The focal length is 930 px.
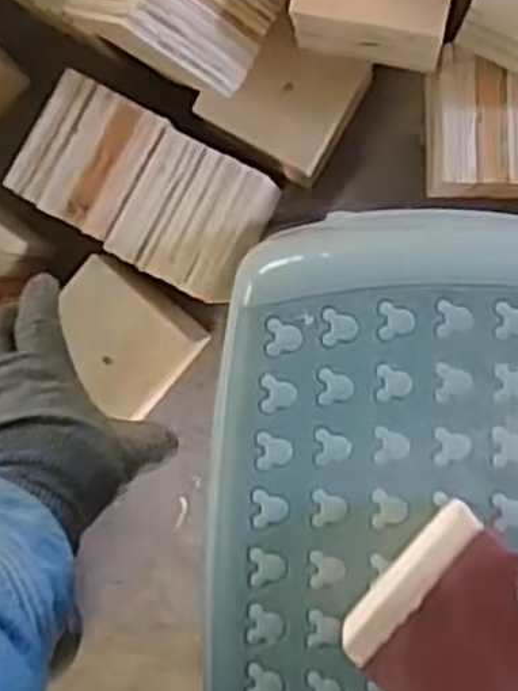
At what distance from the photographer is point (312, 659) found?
403 mm

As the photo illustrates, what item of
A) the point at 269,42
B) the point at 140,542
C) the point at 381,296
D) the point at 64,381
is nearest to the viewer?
the point at 381,296

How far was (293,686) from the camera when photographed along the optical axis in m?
0.404

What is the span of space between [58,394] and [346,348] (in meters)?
0.184

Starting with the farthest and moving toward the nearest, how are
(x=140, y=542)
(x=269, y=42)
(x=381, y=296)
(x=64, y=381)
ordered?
(x=140, y=542) > (x=269, y=42) > (x=64, y=381) > (x=381, y=296)

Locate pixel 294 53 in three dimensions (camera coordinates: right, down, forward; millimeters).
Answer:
(24, -198, 613)

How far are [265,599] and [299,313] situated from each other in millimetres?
119

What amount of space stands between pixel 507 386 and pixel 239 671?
6.39 inches

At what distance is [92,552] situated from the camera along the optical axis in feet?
2.377

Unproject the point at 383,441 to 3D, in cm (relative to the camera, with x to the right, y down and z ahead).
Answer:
(5.2, 3.9, 39.5)

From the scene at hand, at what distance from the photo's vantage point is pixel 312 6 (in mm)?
544

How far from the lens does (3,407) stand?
0.510 metres

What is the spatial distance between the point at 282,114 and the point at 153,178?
3.87 inches

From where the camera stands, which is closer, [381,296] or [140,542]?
[381,296]

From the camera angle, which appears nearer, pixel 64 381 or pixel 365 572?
pixel 365 572

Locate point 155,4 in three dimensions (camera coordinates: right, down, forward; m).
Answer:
(-0.063, -0.207, 0.546)

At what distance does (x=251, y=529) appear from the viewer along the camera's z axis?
40.3 centimetres

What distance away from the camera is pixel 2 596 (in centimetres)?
40.3

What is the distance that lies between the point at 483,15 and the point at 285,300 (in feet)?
0.803

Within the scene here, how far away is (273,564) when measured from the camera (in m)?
0.402

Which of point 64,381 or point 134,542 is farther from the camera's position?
point 134,542

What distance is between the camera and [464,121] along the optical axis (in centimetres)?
58.9
